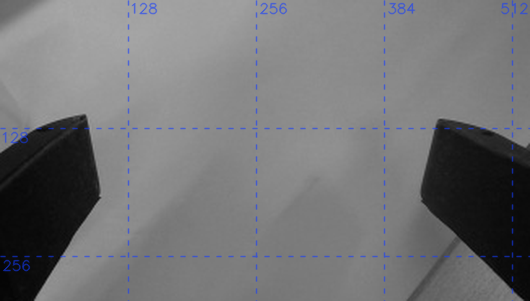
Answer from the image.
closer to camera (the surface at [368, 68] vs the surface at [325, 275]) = The surface at [325, 275]
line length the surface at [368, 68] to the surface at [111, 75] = 11.1 cm
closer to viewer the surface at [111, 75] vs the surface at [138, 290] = The surface at [138, 290]
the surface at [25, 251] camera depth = 6.6 cm
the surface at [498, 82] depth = 14.8 cm
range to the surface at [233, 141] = 13.7 cm
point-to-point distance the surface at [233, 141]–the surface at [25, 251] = 8.2 cm
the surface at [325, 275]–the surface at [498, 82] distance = 10.5 cm
